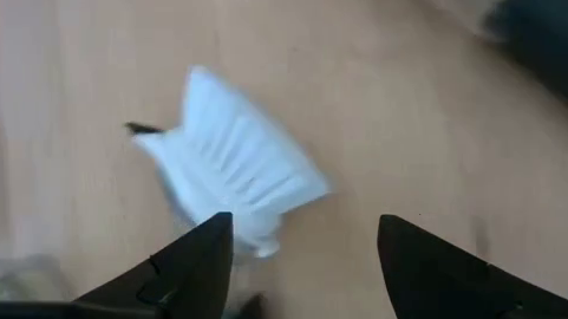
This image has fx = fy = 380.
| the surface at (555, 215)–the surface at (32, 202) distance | 0.27 meters |
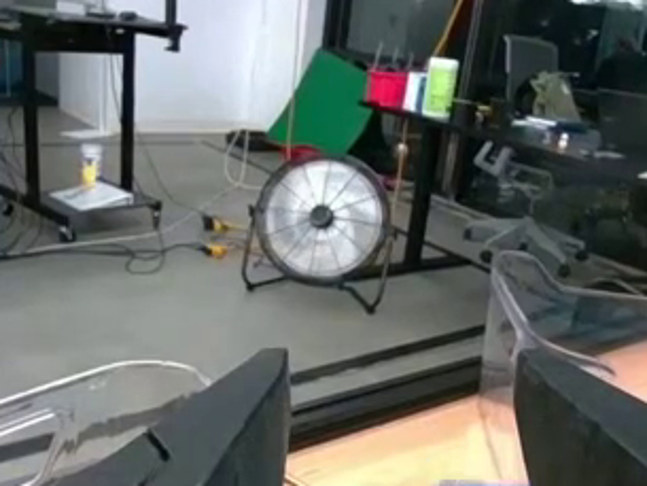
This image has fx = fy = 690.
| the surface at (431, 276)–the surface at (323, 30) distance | 2.23 meters |
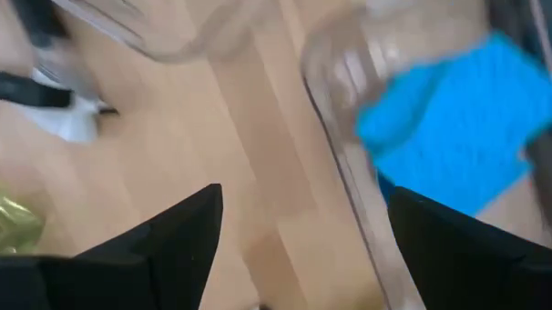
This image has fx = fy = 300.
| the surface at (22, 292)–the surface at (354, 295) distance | 0.32 meters |
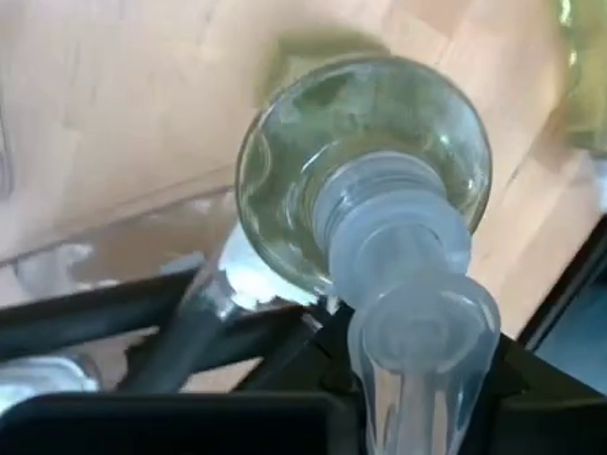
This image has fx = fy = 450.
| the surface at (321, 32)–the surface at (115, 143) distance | 0.15 meters |
